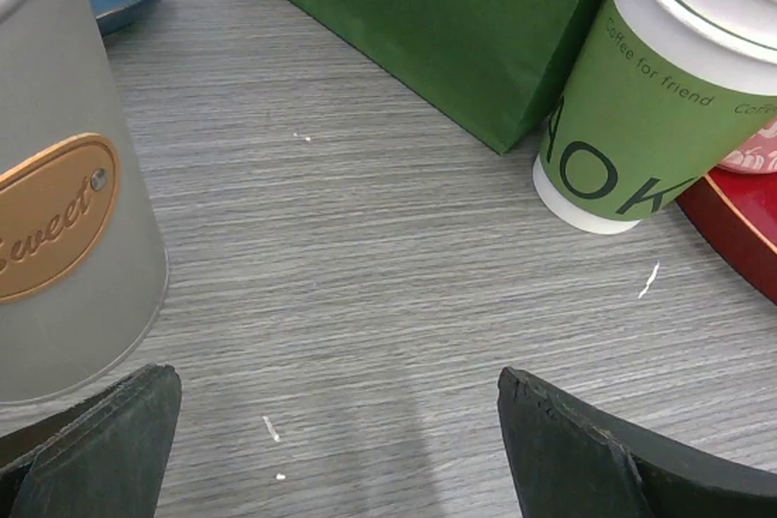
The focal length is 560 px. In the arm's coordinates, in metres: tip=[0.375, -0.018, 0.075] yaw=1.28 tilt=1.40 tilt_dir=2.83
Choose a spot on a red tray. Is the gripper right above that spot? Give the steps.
Red tray: at (767, 218)
Where the gripper would land: (324, 446)
Offset right in the image ≈ 0.223 m
Offset up in the image ≈ 0.120 m
Image right, in the arm's axes = (cos(yaw), sin(yaw)) = (cos(1.28), sin(1.28)) = (0.287, 0.958)
Image up, in the arm's axes = (-sin(yaw), cos(yaw)) = (-0.958, 0.287)
Move = offset right × image right + offset up × image up = 0.223 × (0.287, 0.958) + 0.120 × (-0.958, 0.287) = (-0.051, 0.248) m
Target = tip + move = (0.375, -0.018) + (-0.051, 0.248) = (0.324, 0.230) m
Length of the move = √((-0.051)² + 0.248²) = 0.253 m
Lined up (within 0.02 m)? 0.253 ≥ 0.02, so no
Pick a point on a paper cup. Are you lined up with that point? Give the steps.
Paper cup: at (667, 91)
Where the gripper would land: (324, 446)
Offset right in the image ≈ 0.112 m
Offset up in the image ≈ 0.101 m
Image right, in the arm's axes = (cos(yaw), sin(yaw)) = (cos(1.28), sin(1.28)) = (0.287, 0.958)
Image up, in the arm's axes = (-sin(yaw), cos(yaw)) = (-0.958, 0.287)
Move = offset right × image right + offset up × image up = 0.112 × (0.287, 0.958) + 0.101 × (-0.958, 0.287) = (-0.065, 0.136) m
Target = tip + move = (0.375, -0.018) + (-0.065, 0.136) = (0.310, 0.118) m
Length of the move = √((-0.065)² + 0.136²) = 0.151 m
Lined up (within 0.02 m)? 0.151 ≥ 0.02, so no
